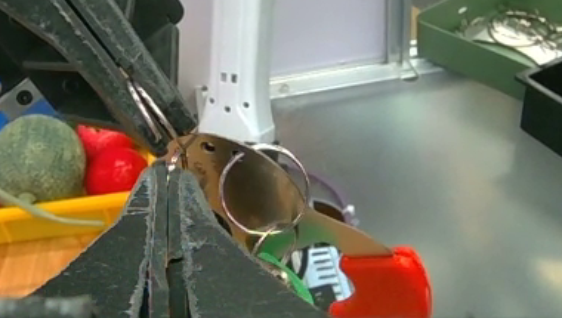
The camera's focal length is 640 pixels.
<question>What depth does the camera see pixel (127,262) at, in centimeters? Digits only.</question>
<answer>9.2</answer>
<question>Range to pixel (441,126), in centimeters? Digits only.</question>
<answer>84.6</answer>
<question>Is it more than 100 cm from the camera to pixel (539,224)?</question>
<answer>No</answer>
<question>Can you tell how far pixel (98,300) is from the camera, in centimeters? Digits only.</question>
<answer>7.6</answer>
